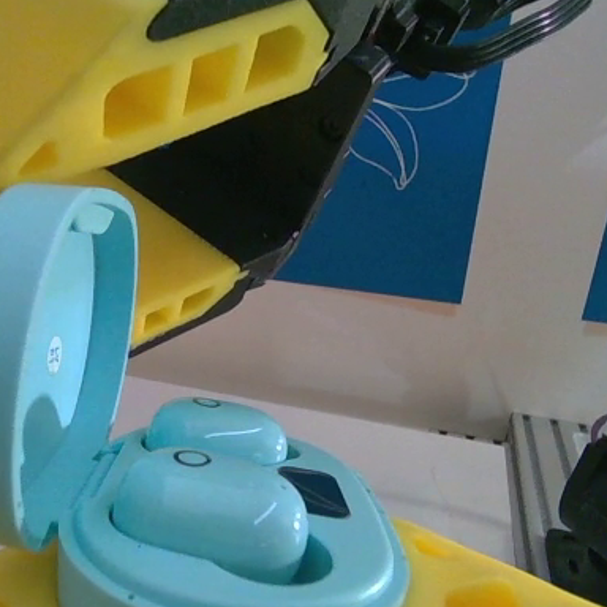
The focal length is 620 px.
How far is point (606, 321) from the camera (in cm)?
65.7
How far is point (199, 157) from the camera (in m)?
0.168
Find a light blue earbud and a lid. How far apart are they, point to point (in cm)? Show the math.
Light blue earbud: at (228, 511), depth ~ 6.2 cm
Lid: at (3, 358), depth ~ 5.7 cm
Gap across the image ~ 2.6 cm
Depth gap = 6.2 - 5.7 = 0.5 cm
Distance = sqrt(gap across the image**2 + depth gap**2) = sqrt(2.6**2 + 0.5**2) = 2.6 cm
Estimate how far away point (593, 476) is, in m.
0.394
